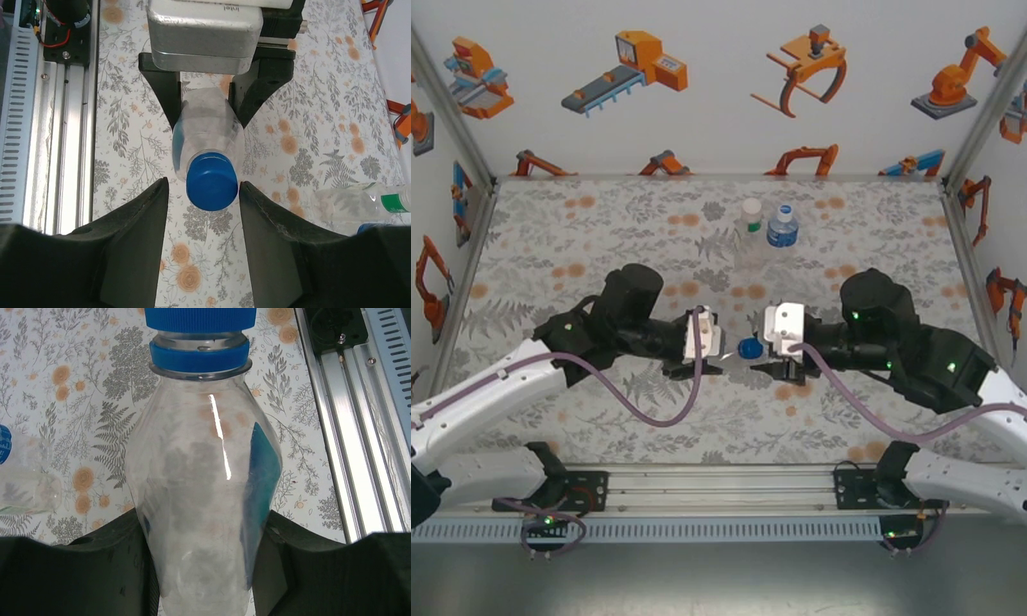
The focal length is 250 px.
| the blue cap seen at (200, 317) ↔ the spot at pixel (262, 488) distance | 53 mm. |
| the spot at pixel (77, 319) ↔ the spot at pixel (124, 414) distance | 250 mm. |
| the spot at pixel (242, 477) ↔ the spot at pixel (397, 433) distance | 334 mm. |
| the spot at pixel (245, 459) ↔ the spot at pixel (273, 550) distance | 31 mm. |
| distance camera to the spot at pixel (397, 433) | 313 mm. |
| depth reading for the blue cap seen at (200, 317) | 59 mm. |
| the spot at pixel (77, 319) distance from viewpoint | 496 mm. |
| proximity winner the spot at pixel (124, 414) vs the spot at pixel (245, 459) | The spot at pixel (245, 459). |
